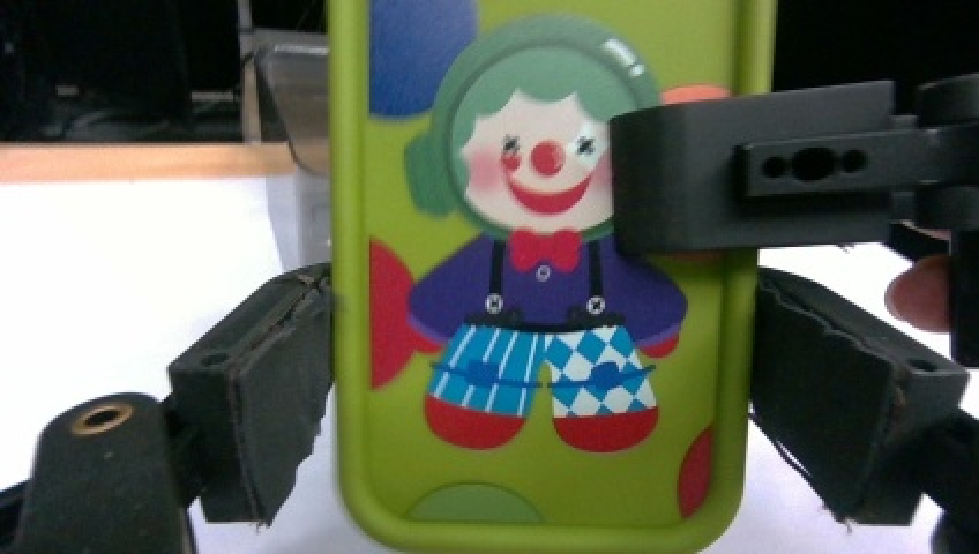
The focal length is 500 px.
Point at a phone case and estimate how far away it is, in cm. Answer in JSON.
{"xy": [546, 354], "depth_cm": 10.6}
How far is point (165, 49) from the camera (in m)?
1.31
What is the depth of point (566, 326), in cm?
10.4
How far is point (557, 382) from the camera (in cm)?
10.7
